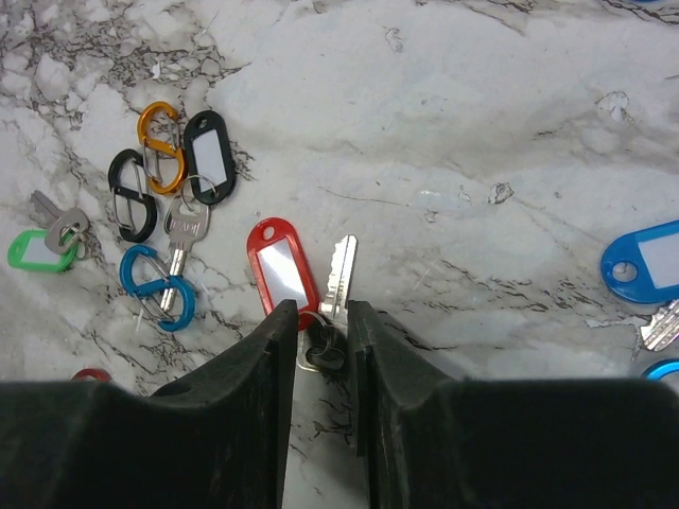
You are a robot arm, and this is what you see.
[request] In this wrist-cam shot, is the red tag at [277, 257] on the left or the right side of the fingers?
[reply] Left.
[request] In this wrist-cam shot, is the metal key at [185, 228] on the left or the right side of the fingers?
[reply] Left.
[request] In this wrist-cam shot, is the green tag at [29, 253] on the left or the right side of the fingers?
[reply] Left.
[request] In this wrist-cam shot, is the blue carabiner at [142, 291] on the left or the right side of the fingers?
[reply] Left.
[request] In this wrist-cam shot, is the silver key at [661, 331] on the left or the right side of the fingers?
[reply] Right.
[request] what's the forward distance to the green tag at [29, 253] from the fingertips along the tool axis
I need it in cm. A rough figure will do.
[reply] 6 cm or so.
